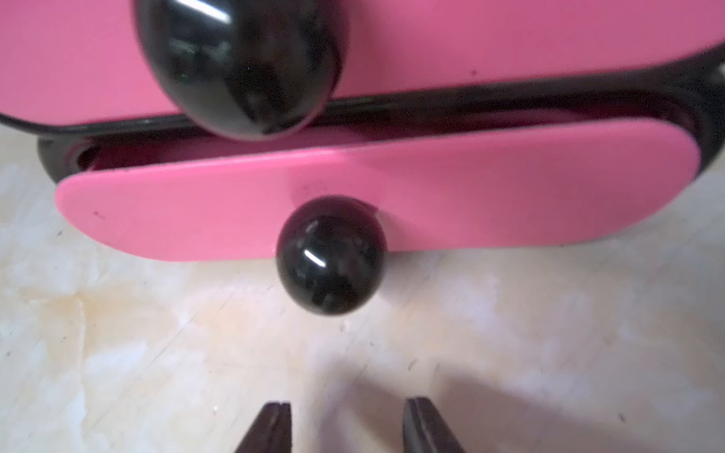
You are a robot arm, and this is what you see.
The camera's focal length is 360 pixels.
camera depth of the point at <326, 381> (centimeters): 11.7
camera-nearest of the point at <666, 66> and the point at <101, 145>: point at <666, 66>
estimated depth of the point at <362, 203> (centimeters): 9.7
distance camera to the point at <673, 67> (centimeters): 6.9
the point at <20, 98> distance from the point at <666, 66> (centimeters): 13.9
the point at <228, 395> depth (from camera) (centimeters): 11.9
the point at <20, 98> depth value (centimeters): 8.1
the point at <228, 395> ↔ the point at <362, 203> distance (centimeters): 7.8
